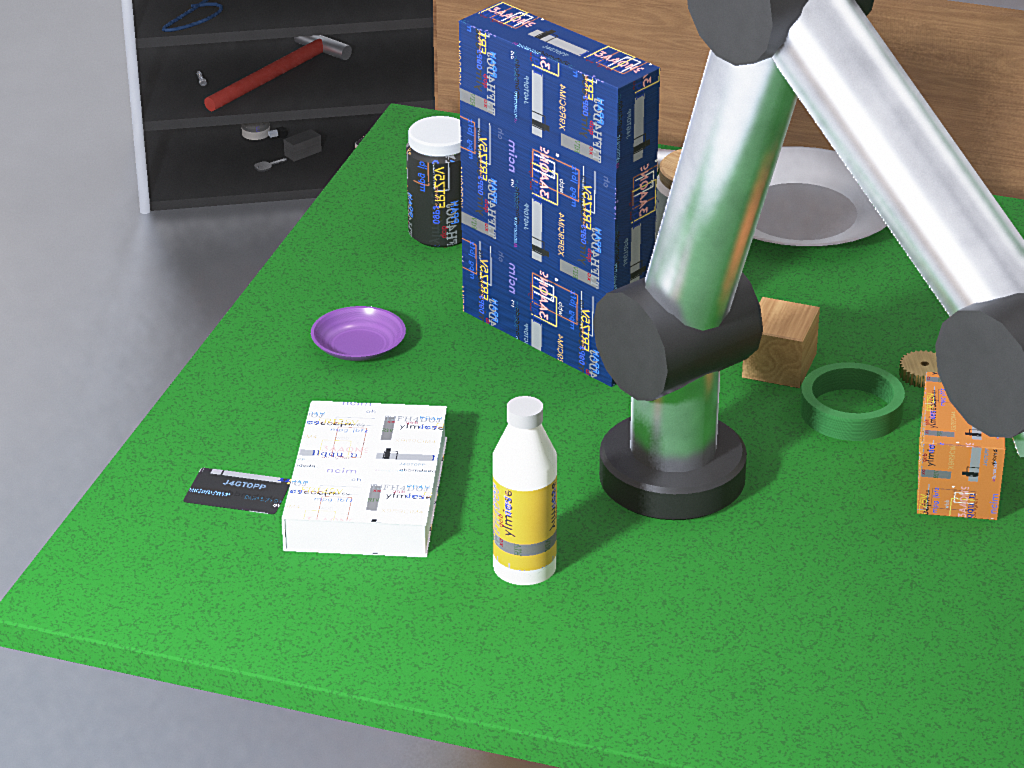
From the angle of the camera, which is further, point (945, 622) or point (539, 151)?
point (539, 151)

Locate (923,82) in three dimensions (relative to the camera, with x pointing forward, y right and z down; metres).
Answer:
(3.030, 0.460, -0.337)

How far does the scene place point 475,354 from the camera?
2608 millimetres

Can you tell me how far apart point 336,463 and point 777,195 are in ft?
2.26

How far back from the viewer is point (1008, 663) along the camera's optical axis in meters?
2.22

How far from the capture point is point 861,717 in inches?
85.09

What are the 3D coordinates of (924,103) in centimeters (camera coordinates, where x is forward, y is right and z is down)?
(202.4, 30.8, -20.9)

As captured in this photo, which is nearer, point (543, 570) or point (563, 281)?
point (543, 570)

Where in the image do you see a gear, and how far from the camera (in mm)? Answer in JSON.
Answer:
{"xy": [917, 367], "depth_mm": 2564}

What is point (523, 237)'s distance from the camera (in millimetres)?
2561

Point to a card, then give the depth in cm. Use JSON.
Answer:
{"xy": [237, 490], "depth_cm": 242.1}

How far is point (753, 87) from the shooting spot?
82.76 inches

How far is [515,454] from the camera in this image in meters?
2.24

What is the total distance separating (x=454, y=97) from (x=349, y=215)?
0.45 metres

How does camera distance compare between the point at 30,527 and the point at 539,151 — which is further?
the point at 30,527

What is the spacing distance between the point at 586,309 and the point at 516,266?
0.299ft

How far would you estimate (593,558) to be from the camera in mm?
2337

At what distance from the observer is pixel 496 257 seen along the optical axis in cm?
260.2

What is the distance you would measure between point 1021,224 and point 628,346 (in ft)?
2.19
